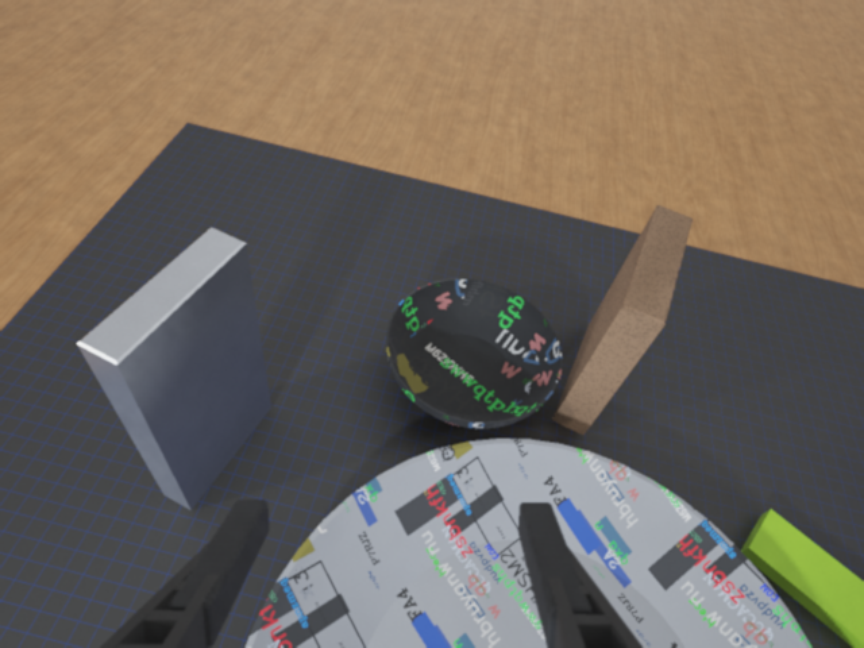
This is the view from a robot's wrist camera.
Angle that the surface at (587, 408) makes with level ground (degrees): 90
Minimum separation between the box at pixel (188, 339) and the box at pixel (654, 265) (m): 0.178
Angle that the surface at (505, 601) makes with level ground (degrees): 0
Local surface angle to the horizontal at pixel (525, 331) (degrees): 55
